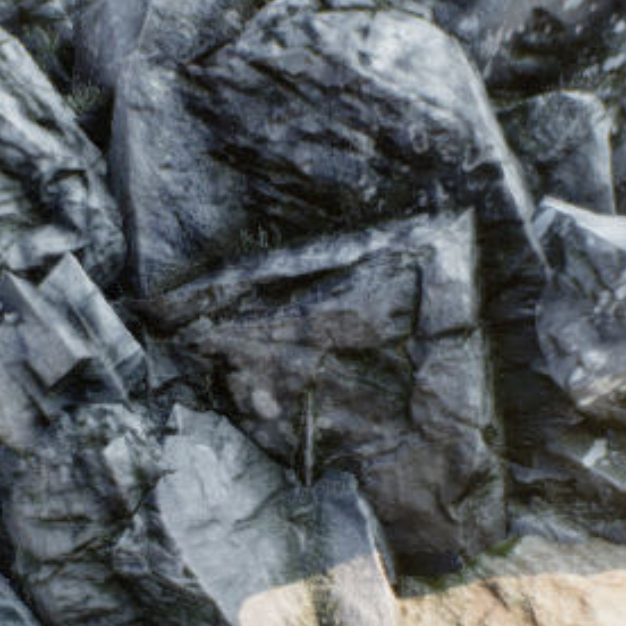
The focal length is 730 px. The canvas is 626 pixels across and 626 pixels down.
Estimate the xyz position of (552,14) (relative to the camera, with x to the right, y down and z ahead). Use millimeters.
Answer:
(3281, -4016, 11520)

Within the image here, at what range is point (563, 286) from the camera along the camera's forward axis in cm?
1035

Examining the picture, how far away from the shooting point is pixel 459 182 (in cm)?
1007

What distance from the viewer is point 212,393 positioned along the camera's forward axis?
944 cm

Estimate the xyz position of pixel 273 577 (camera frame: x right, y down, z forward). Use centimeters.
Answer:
(-51, 336, 873)

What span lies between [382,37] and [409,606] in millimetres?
7372

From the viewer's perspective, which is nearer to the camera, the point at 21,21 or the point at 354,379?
the point at 354,379

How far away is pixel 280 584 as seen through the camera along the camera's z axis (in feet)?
28.7

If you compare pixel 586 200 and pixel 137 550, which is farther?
pixel 586 200

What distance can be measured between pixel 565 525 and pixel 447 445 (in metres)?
2.87

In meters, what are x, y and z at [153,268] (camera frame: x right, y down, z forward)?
(-2.04, -0.49, 9.23)

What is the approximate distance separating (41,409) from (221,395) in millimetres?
2407

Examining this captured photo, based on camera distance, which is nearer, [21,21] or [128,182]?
[128,182]

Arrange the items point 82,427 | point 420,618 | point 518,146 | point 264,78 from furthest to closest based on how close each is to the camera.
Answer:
point 518,146 > point 264,78 > point 420,618 > point 82,427

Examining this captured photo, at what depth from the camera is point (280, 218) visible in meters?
9.99

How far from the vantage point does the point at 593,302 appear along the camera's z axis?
33.8ft

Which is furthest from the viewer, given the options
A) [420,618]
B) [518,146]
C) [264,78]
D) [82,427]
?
[518,146]

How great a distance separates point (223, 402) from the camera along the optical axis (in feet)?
31.0

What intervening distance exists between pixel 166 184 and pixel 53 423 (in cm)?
334

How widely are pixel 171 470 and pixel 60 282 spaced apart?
2.58m

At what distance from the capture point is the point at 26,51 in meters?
10.3

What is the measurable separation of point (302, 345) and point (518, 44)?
553cm

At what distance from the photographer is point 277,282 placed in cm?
917
